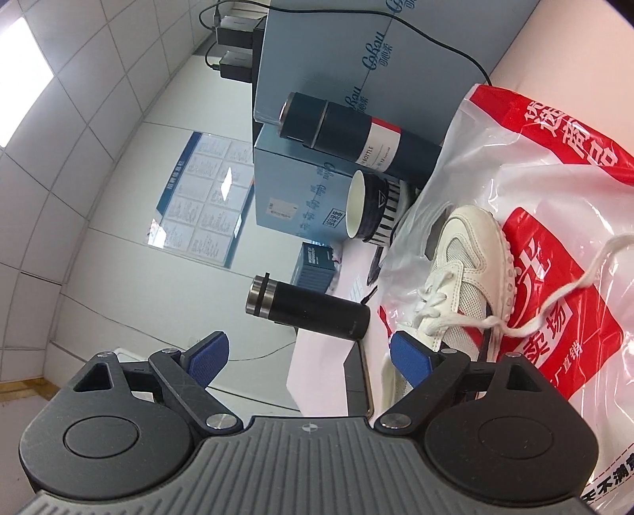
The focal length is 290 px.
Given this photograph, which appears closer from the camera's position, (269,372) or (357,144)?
(357,144)

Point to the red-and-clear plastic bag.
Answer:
(555, 166)

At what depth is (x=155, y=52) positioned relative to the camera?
2.107m

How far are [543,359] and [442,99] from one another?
333 millimetres

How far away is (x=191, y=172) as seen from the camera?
8.103ft

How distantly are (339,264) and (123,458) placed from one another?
0.826 meters

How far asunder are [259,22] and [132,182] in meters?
2.587

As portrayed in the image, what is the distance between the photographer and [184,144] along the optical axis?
99.43 inches

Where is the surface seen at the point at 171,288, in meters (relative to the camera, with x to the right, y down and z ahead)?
(-1.094, 0.185, 2.206)

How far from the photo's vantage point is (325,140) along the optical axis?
1.109 feet

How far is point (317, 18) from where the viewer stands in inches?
10.12

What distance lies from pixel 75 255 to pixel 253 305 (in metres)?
2.576

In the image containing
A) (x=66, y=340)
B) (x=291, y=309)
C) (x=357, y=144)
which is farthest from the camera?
(x=66, y=340)

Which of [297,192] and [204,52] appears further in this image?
[204,52]

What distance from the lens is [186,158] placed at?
2.492 m

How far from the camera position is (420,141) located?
1.105 feet

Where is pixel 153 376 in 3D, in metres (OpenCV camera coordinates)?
(-0.046, 0.033, 0.076)

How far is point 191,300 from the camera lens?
87.04 inches
